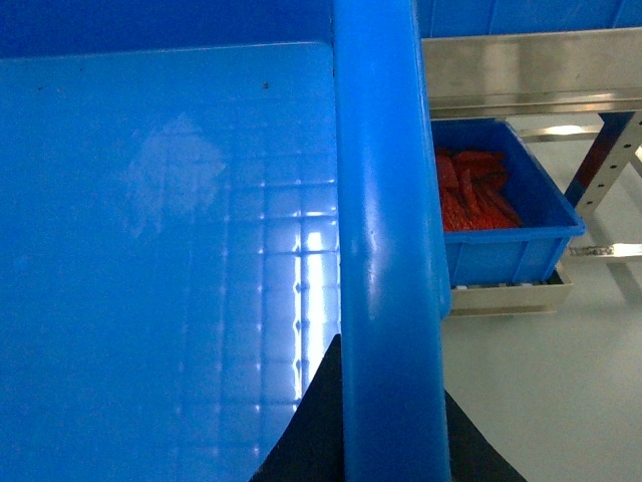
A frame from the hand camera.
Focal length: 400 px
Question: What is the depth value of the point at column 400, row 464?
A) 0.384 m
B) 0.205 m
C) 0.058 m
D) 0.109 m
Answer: C

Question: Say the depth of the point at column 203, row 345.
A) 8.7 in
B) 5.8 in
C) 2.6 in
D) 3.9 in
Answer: A

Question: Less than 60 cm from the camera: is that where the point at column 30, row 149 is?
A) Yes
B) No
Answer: A

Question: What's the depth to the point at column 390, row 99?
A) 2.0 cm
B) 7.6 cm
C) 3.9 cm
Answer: B

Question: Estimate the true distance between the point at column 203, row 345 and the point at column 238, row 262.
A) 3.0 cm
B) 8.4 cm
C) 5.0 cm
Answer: C

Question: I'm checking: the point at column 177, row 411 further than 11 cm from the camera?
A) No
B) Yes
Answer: B

